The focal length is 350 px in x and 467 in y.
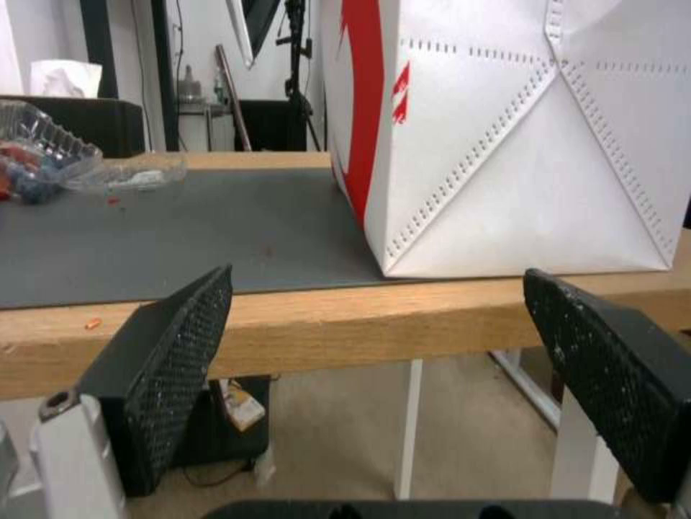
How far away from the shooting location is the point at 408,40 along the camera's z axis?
174mm

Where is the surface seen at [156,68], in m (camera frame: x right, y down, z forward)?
(-0.697, -0.521, 1.255)

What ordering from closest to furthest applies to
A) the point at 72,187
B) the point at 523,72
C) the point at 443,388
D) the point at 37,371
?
the point at 37,371 → the point at 523,72 → the point at 72,187 → the point at 443,388

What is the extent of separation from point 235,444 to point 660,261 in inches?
45.50

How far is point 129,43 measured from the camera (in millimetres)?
993

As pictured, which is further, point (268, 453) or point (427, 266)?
point (268, 453)

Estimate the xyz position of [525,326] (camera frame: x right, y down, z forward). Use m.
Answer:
(0.093, 0.026, 0.182)

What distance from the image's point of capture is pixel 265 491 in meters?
1.051

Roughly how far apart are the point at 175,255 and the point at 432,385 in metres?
1.454

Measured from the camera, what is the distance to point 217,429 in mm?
1165

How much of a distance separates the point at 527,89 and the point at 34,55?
0.946 metres

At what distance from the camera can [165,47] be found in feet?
4.111

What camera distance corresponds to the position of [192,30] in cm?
244.0

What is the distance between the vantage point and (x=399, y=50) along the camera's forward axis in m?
0.175

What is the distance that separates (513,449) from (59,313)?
1.423 m

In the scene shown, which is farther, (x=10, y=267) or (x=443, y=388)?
(x=443, y=388)

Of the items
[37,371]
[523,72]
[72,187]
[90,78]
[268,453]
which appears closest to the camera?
[37,371]

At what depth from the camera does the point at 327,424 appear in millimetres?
1293

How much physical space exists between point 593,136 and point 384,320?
145 mm

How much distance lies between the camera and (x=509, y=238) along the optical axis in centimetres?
20.3

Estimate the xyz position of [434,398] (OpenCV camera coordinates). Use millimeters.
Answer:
(365, 439, 1481)

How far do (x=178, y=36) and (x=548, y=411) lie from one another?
2.713m

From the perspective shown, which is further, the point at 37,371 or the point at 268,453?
the point at 268,453
